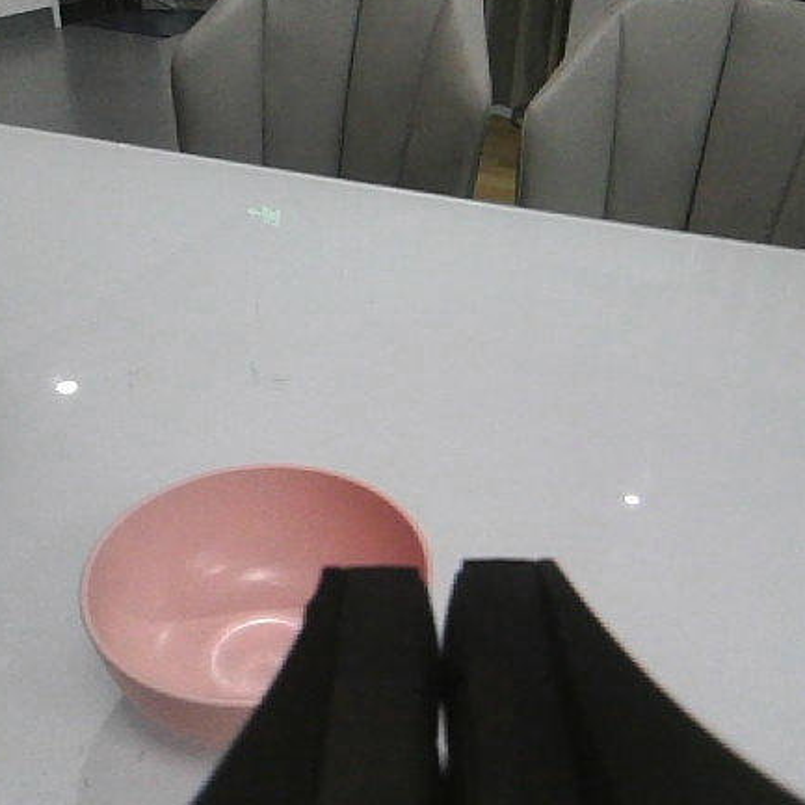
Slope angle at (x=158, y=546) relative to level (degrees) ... 65
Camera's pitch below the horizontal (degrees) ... 32
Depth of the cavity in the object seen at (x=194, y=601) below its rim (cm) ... 5.2
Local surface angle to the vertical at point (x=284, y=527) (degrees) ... 34
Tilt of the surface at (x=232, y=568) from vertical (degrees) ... 40
